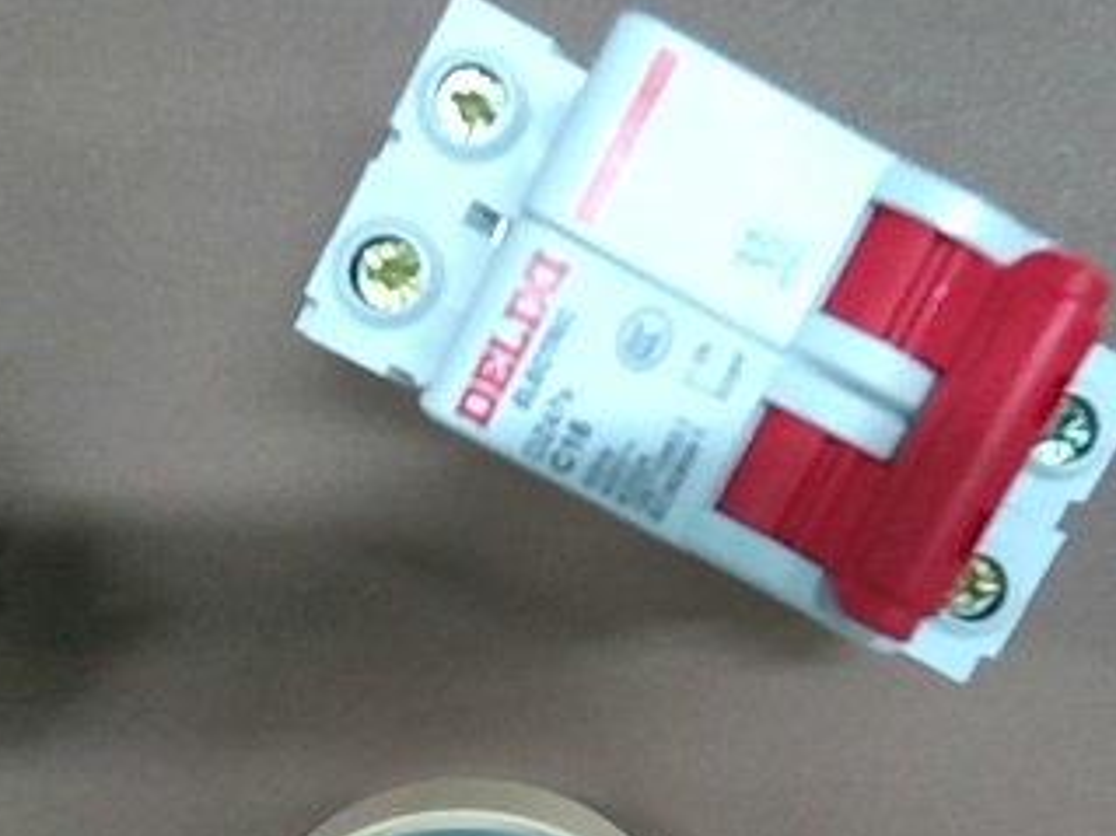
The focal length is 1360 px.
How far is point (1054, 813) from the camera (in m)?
0.179
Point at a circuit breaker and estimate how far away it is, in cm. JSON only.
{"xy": [648, 278], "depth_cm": 10.6}
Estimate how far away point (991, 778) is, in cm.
17.8
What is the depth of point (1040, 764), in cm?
17.8
